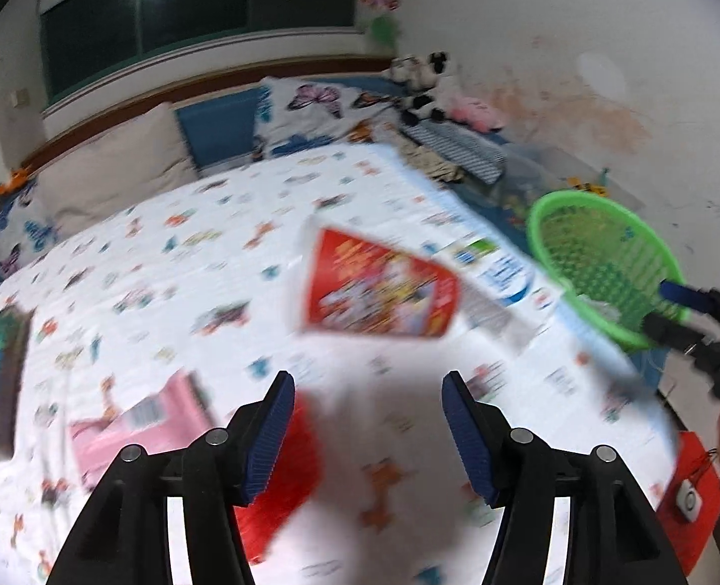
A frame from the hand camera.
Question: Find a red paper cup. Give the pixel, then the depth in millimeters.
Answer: (377,286), 200 mm

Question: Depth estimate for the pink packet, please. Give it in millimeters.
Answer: 151 mm

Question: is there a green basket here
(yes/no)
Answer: yes

